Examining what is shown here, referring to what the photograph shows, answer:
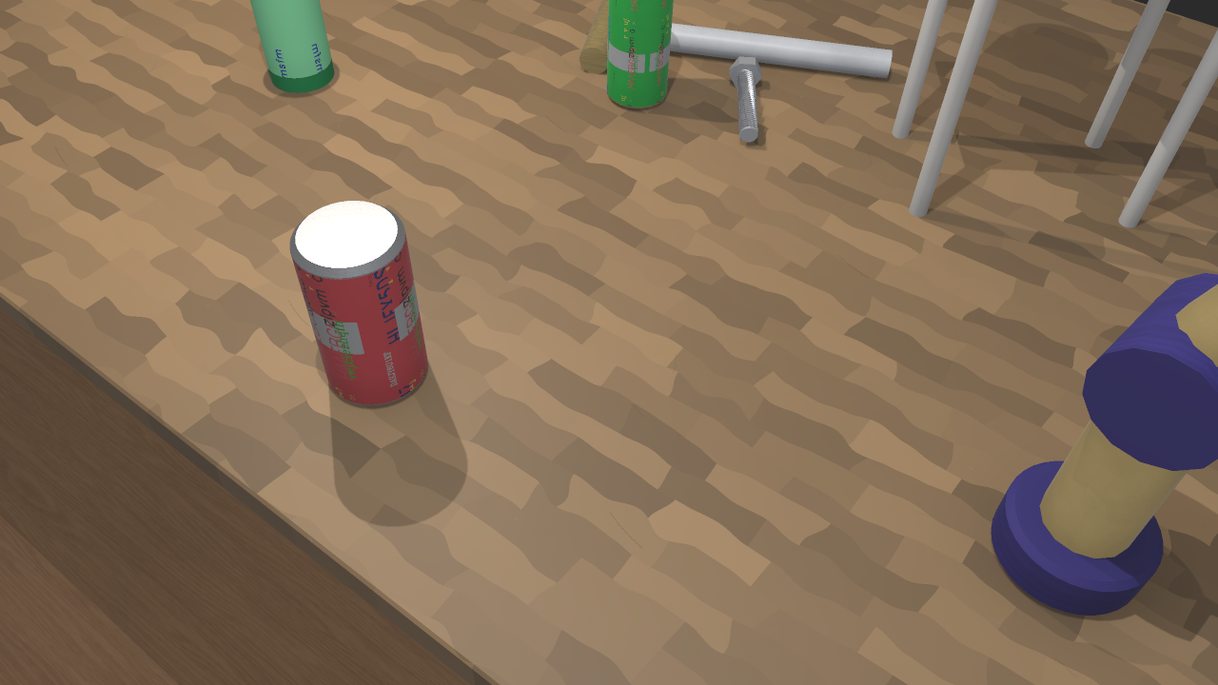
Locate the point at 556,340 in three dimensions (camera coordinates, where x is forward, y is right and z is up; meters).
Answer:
(0.690, -0.036, 0.002)

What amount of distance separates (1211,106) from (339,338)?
0.79 m

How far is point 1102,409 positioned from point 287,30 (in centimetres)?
68.3

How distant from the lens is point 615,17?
815 mm

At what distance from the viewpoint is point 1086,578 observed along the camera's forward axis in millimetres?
536

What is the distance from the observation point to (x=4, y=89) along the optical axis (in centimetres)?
87.4

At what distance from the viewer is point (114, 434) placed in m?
1.58

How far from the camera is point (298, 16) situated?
2.723 ft

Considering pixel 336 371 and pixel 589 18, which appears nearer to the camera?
pixel 336 371

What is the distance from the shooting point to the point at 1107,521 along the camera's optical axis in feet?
1.71

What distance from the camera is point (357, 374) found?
2.036 feet

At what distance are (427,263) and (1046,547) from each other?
0.45 meters

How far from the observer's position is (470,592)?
56.1cm

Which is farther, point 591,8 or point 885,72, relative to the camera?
point 591,8

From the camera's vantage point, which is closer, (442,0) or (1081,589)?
(1081,589)

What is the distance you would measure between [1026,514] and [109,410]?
147.4cm

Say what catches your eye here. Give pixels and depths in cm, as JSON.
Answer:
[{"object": "can", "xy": [361, 301], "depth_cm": 57.4}, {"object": "hammer", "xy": [747, 48], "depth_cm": 90.9}]

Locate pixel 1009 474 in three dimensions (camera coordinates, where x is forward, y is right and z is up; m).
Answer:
(0.622, 0.248, -0.082)
